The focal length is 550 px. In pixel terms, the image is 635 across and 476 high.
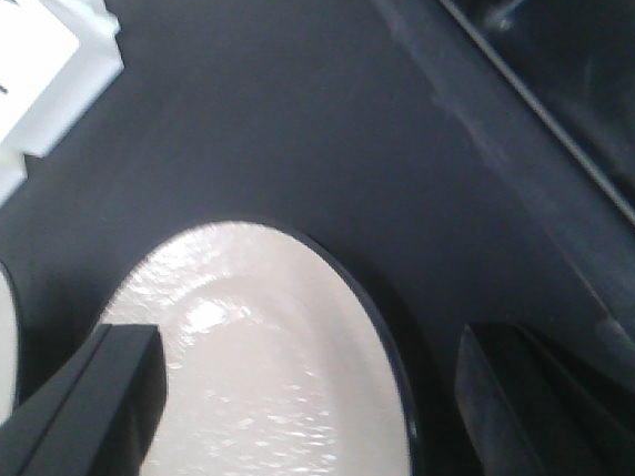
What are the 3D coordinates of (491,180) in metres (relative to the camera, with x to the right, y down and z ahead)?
(0.077, -0.026, 0.247)

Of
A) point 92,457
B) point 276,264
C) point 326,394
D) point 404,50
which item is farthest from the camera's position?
point 404,50

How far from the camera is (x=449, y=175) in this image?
259 mm

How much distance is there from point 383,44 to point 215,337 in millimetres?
178

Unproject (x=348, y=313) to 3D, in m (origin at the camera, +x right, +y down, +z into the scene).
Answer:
(0.012, 0.030, 0.221)

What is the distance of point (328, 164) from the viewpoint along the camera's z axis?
0.986ft

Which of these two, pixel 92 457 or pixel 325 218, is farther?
pixel 325 218

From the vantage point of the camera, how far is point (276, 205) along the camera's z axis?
0.315 metres

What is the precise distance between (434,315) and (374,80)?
13.0 centimetres

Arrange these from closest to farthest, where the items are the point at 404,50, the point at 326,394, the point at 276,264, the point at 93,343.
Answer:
1. the point at 93,343
2. the point at 326,394
3. the point at 276,264
4. the point at 404,50

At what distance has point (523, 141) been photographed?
0.242 metres

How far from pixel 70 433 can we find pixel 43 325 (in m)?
0.394

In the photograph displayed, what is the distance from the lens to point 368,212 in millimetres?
280

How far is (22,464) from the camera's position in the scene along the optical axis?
7.3 cm

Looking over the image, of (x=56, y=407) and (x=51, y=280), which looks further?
(x=51, y=280)

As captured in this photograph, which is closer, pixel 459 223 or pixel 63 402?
pixel 63 402

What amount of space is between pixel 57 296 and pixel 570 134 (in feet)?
1.230

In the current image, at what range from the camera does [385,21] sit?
0.981ft

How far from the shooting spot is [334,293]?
227 mm

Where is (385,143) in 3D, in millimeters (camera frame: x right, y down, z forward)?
(35, -49, 282)

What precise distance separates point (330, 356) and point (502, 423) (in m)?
0.138

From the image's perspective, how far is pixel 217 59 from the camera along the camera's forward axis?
37.7 centimetres

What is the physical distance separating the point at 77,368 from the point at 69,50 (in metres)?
0.410
